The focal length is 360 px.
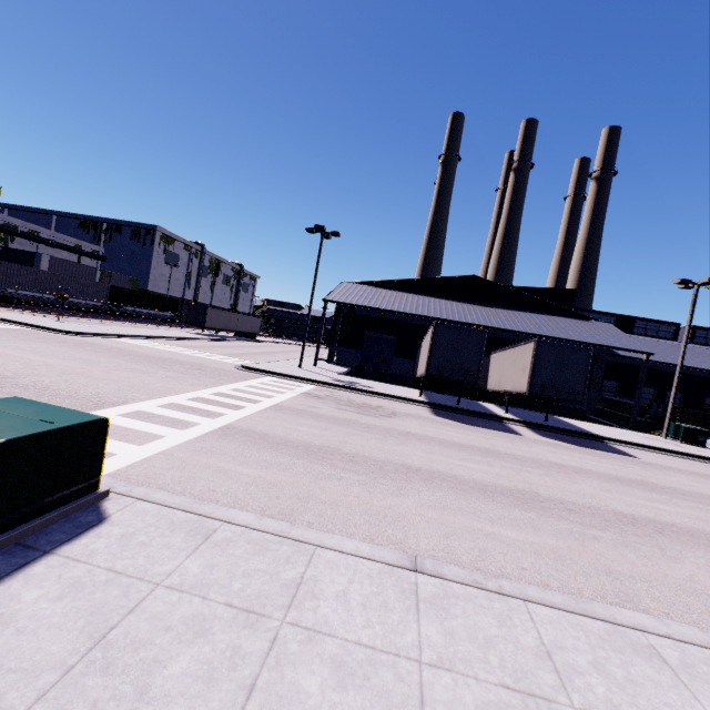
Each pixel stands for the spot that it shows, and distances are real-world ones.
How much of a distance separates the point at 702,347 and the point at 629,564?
1657 inches

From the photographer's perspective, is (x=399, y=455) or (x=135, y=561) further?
(x=399, y=455)

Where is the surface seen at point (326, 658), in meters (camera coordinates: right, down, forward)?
(-0.23, 2.51, 2.94)

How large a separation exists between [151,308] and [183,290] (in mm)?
20017

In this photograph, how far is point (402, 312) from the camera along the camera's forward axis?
89.9 ft

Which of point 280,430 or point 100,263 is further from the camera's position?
point 100,263

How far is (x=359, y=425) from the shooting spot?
12.5 meters

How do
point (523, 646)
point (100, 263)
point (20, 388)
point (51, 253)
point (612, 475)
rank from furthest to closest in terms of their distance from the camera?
point (100, 263) → point (51, 253) → point (612, 475) → point (20, 388) → point (523, 646)

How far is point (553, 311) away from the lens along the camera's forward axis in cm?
3162

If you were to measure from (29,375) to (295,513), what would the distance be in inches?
434

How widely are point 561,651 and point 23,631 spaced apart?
4.67 metres

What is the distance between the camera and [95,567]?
3.47m

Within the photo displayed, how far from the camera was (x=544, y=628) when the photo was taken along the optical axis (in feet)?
12.3

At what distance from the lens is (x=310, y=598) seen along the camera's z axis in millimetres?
3568

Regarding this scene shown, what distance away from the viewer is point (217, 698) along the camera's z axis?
8.14 feet

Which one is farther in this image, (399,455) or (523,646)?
(399,455)

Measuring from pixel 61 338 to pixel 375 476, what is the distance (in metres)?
22.0

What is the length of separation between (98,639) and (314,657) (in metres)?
1.69

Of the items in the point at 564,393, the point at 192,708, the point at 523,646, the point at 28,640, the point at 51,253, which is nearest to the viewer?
the point at 192,708

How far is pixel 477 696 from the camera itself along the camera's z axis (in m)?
2.84

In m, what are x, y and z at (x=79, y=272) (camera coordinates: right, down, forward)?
(-38.37, -11.50, 49.41)

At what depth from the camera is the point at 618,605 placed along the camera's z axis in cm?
480

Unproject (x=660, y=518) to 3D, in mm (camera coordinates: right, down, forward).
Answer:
(7284, 3900, 8461)
